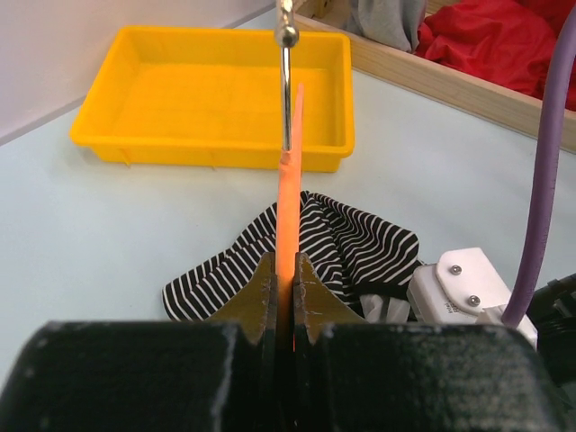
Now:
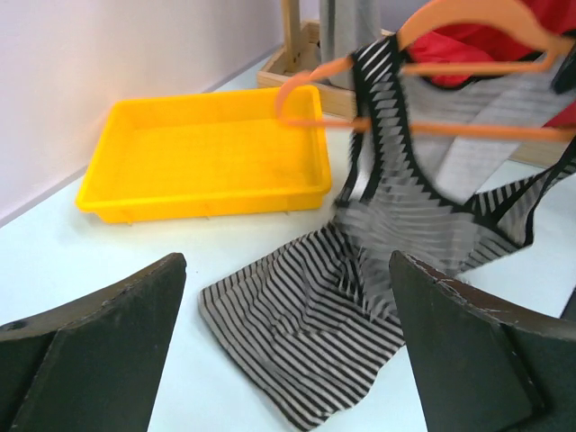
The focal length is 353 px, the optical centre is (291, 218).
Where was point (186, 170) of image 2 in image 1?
[195, 113]
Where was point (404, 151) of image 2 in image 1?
moved
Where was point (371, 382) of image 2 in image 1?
hidden
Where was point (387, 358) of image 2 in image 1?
hidden
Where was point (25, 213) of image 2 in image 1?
[15, 140]
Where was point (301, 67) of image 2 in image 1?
[332, 12]
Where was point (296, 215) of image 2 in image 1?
[310, 177]
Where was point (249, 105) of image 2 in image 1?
[271, 49]
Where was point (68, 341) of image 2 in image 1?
on the gripper
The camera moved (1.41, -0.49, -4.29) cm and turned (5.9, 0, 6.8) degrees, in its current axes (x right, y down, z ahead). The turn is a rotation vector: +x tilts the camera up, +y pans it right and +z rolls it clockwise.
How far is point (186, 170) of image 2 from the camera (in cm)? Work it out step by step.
Same point in image 1: (195, 113)
Lens distortion: small
Without the rotation = (195, 113) rotated by (-5.9, 0, -6.8) degrees = (188, 163)
Parallax in y = 163 - 170 = -7 px, too small to triangulate
Depth by eye ≈ 60.8 cm
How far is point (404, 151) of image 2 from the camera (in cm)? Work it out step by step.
Same point in image 1: it moved, so can't triangulate
Depth by eye ≈ 33.7 cm
